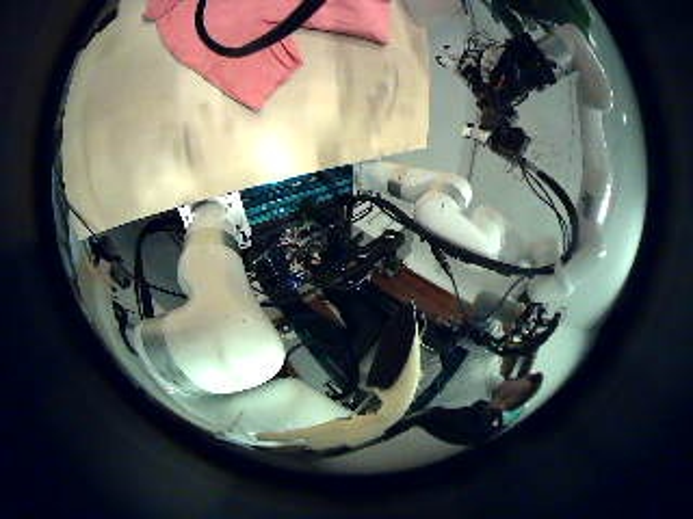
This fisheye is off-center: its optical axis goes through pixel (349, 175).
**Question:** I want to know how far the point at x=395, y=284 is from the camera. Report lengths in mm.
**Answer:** 1291

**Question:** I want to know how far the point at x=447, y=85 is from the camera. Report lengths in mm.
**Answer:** 909

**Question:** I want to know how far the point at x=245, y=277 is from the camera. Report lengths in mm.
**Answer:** 161

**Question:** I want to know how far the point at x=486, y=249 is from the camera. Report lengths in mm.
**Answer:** 210

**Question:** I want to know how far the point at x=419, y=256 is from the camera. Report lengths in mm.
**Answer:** 1432

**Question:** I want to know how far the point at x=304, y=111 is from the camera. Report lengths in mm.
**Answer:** 320

